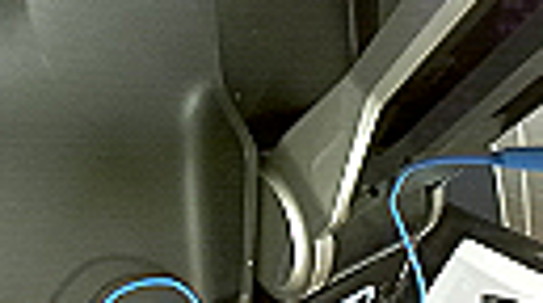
What is the depth value of the point at (431, 241)? 96.5 centimeters
What is the depth value of the point at (166, 208)? 29.0 centimeters
What is the depth value of the point at (389, 48)? 21.2 centimeters
What is the depth value of the point at (267, 10)? 35.1 centimeters
